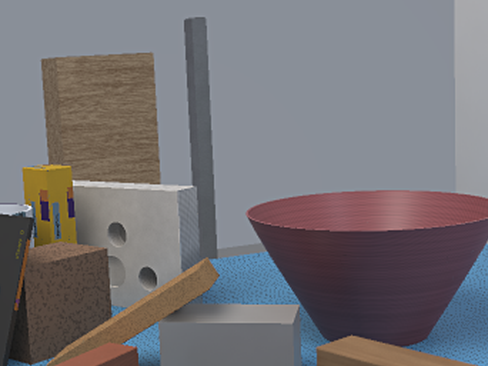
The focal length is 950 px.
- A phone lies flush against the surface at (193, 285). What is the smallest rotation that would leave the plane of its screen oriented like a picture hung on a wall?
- 1 degree.
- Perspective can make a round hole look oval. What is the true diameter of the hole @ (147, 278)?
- 2.4 cm.
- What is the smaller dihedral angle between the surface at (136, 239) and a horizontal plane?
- 90 degrees.
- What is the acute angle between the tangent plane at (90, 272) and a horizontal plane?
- 90 degrees.
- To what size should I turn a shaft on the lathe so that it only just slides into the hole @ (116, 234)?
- 2.6 cm.
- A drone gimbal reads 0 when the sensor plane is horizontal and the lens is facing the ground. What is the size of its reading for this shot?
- 83 degrees.
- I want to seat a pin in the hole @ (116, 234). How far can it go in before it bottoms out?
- 1.8 cm.
